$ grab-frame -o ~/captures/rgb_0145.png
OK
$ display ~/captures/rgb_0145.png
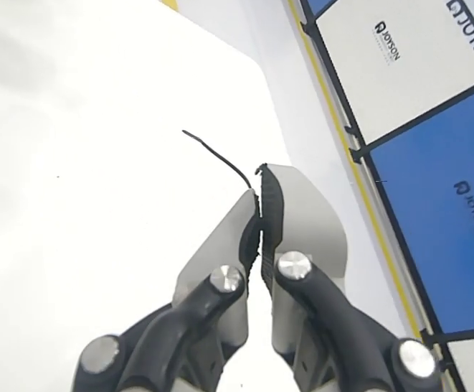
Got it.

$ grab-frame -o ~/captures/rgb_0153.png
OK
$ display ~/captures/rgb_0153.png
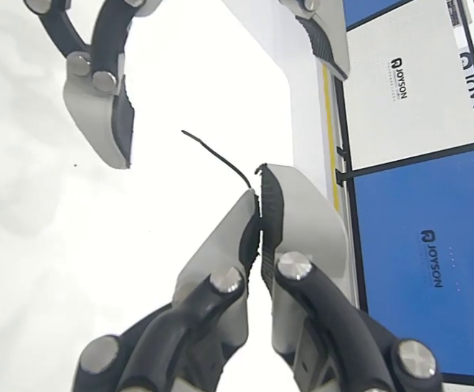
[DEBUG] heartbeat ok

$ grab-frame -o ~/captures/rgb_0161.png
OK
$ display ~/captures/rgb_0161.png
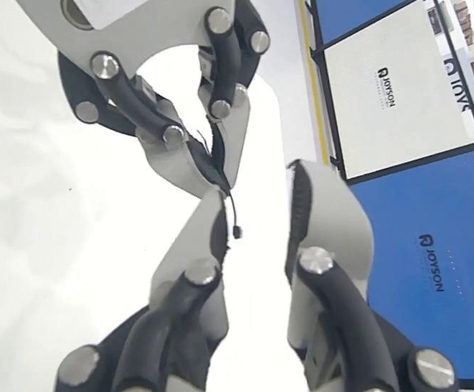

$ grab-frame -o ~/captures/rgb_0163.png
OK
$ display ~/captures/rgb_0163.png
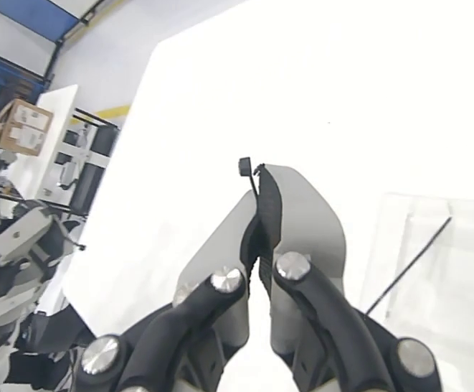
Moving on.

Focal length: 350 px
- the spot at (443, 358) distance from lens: 0.20 m
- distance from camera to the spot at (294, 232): 0.10 m
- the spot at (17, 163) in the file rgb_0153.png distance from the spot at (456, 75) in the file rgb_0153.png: 2.64 m
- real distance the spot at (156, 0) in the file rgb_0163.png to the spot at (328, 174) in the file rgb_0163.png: 2.95 m
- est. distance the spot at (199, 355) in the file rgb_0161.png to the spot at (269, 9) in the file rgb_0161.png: 2.70 m
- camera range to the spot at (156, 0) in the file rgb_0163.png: 2.69 m
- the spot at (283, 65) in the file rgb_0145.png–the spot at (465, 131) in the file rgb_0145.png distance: 1.26 m
